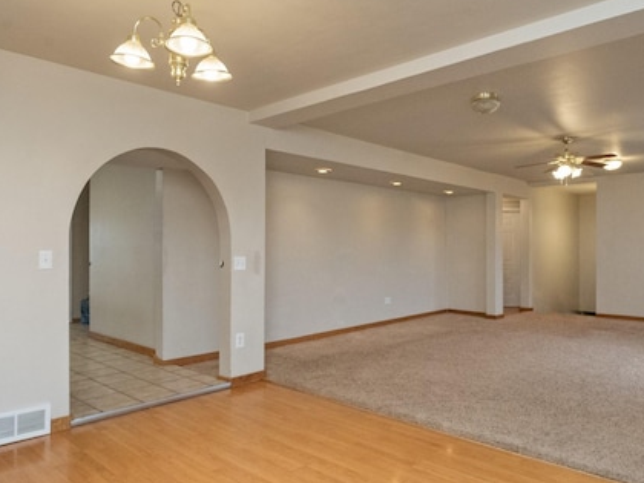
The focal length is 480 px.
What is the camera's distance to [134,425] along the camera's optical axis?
136 inches

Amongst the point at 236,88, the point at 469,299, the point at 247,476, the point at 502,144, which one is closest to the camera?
the point at 247,476

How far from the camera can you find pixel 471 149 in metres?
6.00

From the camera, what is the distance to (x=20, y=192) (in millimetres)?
3240

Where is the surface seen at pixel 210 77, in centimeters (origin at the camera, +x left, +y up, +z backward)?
(52, 78, -232)

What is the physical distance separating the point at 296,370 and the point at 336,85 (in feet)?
9.19

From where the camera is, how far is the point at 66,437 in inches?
128

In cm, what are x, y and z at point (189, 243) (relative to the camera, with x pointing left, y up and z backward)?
(146, -2, -535)

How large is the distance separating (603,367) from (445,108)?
3.12 meters

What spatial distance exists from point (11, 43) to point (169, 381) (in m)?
2.94

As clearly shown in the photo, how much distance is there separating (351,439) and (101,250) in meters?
4.72

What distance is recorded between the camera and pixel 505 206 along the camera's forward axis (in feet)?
30.4

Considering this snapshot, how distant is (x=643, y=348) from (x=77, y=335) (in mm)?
7404

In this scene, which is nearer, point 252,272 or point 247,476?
point 247,476

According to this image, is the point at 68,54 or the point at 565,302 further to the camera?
the point at 565,302

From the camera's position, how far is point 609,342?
610 centimetres

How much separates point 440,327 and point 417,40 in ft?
17.5

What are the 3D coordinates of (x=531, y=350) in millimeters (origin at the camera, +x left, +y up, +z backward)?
(-2528, -1315, -5672)

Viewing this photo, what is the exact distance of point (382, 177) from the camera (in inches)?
255

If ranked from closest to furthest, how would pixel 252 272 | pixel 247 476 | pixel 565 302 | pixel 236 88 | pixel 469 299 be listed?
pixel 247 476
pixel 236 88
pixel 252 272
pixel 469 299
pixel 565 302

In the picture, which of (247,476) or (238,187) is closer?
(247,476)

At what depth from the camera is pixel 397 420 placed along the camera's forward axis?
3525mm

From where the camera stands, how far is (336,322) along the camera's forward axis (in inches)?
271
